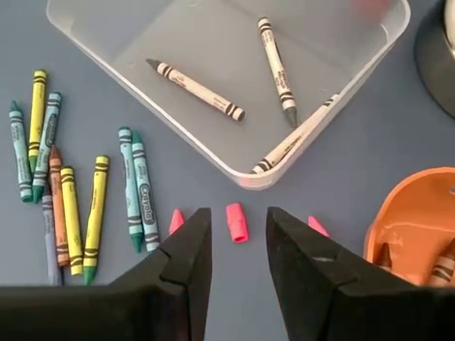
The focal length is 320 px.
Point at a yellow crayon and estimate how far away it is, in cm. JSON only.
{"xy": [69, 192], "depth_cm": 22.6}
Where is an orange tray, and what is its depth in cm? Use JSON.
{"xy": [428, 215], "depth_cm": 17.3}
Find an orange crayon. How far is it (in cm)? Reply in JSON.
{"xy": [56, 157], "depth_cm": 23.9}
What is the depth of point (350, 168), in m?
0.200
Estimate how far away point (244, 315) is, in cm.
18.8
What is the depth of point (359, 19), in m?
0.191
